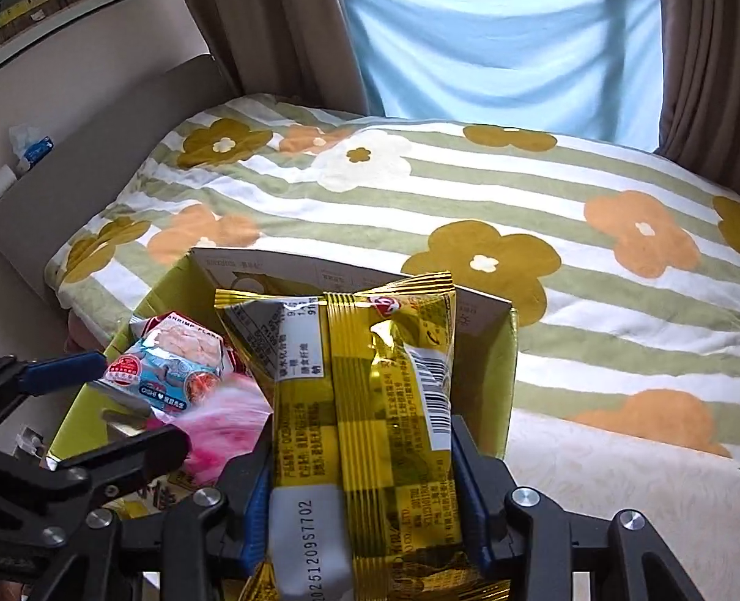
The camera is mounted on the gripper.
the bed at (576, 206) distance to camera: 69 cm
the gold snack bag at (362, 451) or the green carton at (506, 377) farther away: The green carton
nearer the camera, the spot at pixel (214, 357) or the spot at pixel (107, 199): The spot at pixel (214, 357)
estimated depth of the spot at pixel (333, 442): 8 cm
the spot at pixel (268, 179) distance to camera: 92 cm
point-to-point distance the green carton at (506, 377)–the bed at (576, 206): 65 cm
